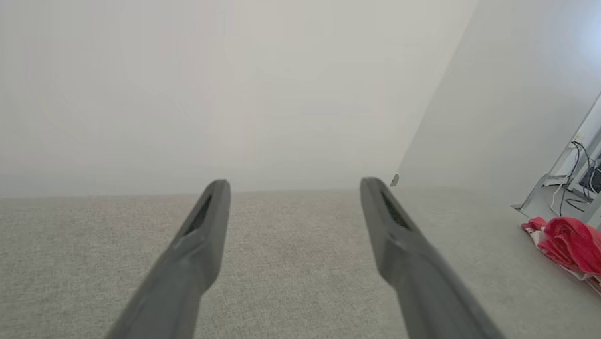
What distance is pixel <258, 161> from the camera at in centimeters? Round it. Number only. 54
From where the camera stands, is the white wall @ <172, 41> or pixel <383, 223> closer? pixel <383, 223>
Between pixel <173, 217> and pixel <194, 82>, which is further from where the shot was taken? pixel <194, 82>
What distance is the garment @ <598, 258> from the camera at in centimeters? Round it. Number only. 39
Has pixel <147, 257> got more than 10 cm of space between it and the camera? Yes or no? Yes.
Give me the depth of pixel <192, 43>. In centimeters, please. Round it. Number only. 39
